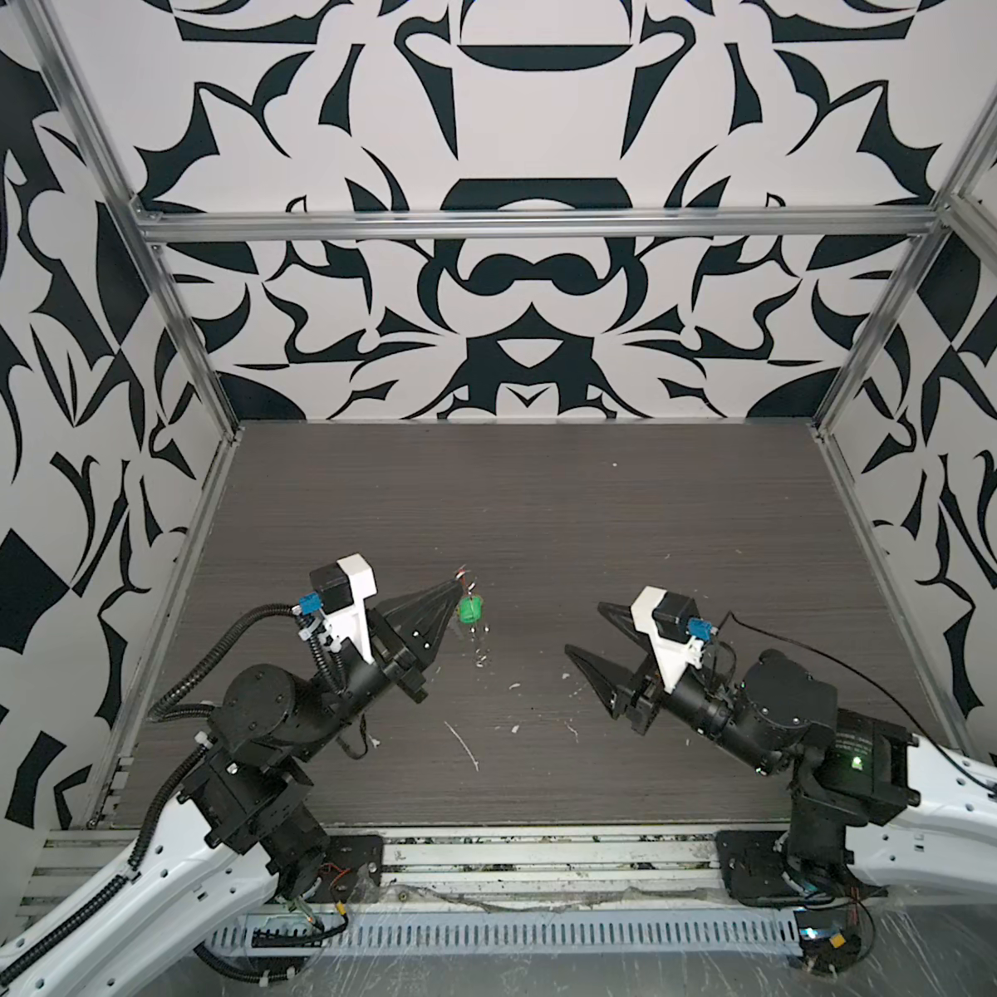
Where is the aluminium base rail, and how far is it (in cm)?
(552, 871), 75.8 cm
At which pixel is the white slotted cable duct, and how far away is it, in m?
(701, 930), 0.716 m
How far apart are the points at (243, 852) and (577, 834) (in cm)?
41.6
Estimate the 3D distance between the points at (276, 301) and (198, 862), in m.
0.86
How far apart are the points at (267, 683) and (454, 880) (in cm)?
41.6
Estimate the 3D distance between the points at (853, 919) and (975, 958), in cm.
12.6
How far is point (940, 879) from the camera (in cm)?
57.6
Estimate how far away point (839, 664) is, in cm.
59.0
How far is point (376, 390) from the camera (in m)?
1.20
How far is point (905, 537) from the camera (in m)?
1.03
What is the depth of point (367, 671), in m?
0.56
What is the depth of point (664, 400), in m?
1.25
